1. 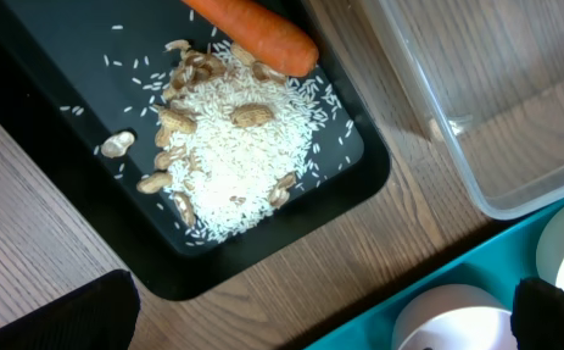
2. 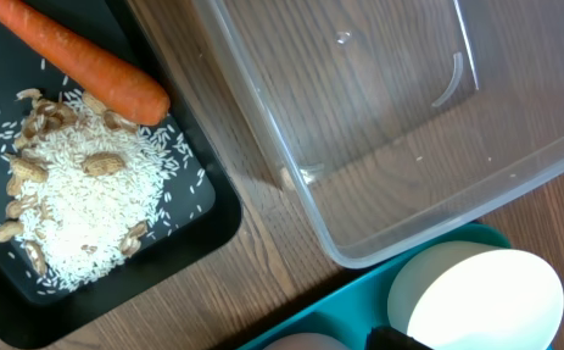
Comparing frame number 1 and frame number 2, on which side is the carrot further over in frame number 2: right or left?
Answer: left
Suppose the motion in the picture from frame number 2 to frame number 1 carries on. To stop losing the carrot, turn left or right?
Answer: right
